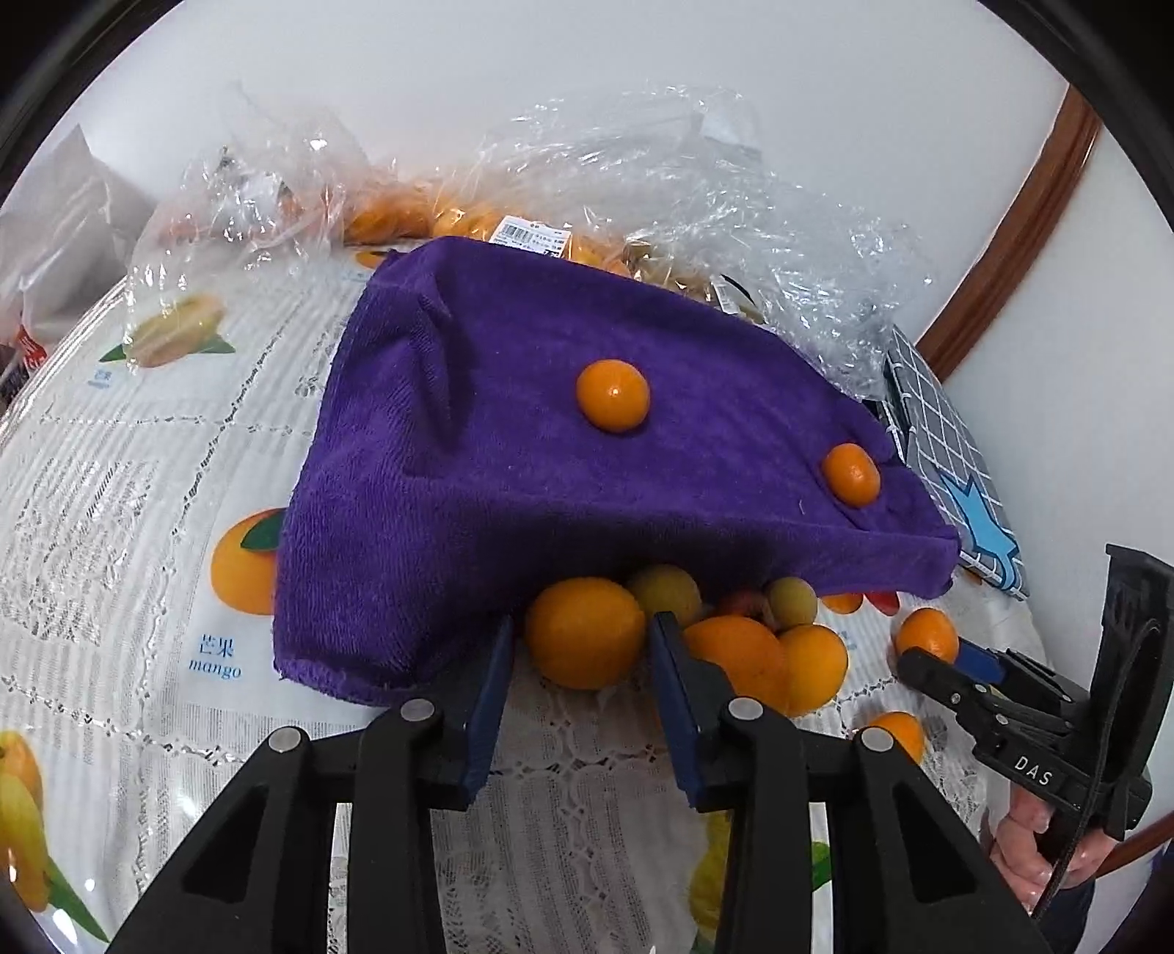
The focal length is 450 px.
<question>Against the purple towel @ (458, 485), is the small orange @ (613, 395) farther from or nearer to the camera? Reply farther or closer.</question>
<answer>farther</answer>
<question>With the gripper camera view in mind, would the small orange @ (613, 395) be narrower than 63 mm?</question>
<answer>yes</answer>
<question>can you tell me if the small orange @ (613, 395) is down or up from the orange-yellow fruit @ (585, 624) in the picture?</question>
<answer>up</answer>
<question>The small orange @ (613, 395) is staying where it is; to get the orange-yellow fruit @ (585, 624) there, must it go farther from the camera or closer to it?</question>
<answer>farther</answer>
